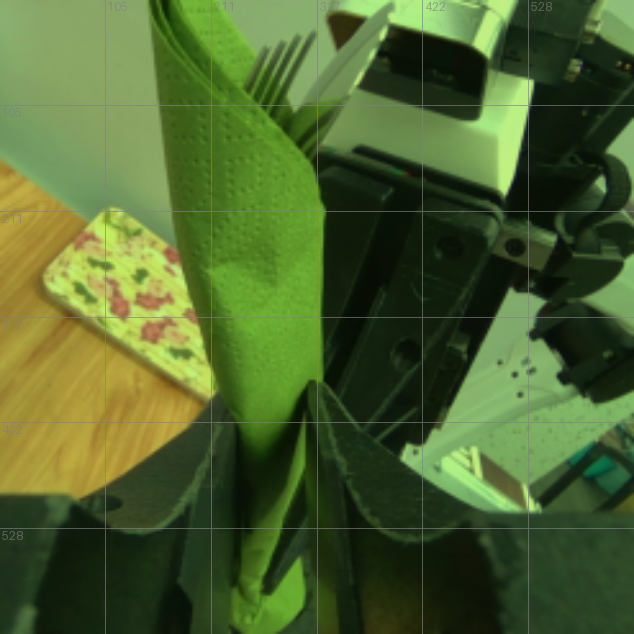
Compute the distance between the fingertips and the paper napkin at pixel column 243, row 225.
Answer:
around 6.0 cm
